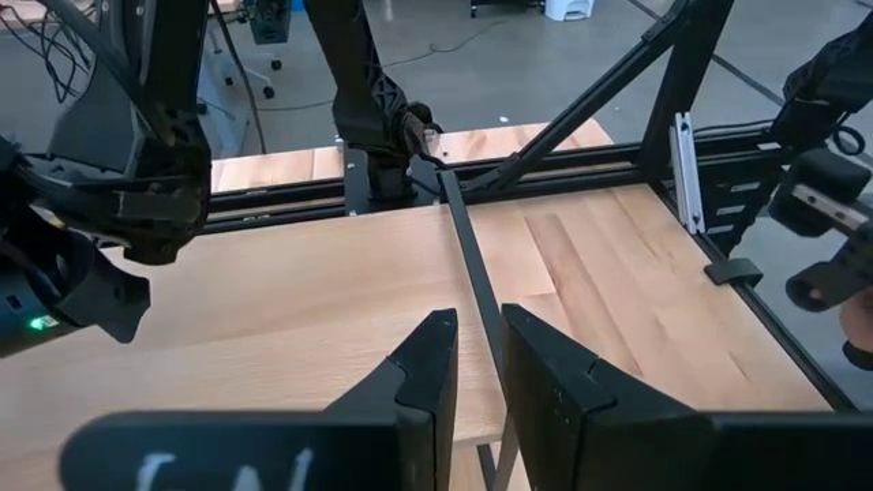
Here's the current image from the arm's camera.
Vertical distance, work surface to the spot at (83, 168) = 11.9 centimetres.
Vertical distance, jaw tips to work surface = 14.7 centimetres.
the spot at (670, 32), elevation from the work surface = 5.8 centimetres.
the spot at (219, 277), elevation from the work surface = 0.0 centimetres.
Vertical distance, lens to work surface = 23.9 centimetres.
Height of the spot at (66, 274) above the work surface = 8.9 centimetres.
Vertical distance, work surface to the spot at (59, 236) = 10.0 centimetres.
